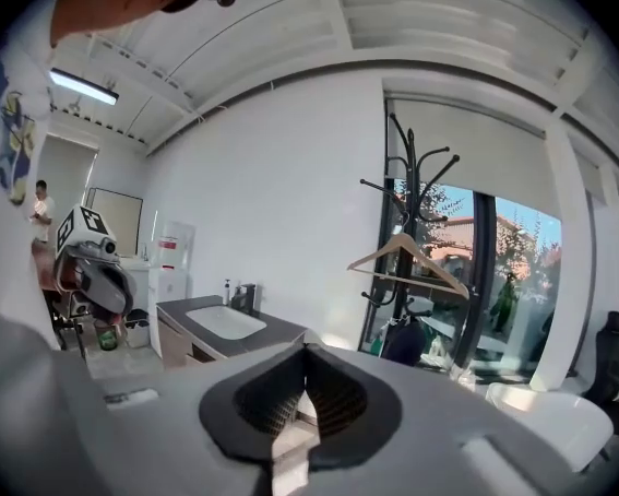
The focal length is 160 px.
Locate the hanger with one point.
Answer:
[377, 255]

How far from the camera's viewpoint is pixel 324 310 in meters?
0.858

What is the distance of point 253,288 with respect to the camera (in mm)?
988

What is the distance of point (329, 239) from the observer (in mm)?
899

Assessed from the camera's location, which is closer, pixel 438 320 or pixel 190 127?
pixel 438 320

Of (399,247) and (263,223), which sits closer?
(399,247)

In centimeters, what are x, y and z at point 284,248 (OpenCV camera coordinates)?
(-15.2, 0.3, 99.1)

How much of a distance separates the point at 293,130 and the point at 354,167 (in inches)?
23.11

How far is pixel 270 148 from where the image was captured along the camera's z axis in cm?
114.6

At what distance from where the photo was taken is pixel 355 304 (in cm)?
80.6

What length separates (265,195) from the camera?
3.590 feet

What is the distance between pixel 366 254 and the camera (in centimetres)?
82.2

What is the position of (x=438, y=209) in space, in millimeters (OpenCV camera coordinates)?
(868, -274, 947)

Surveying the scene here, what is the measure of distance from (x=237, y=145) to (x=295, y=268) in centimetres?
123.8

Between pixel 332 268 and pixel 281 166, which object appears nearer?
pixel 332 268

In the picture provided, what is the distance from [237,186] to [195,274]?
0.859m

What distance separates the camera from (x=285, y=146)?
109.4 centimetres

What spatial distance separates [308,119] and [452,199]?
1153mm
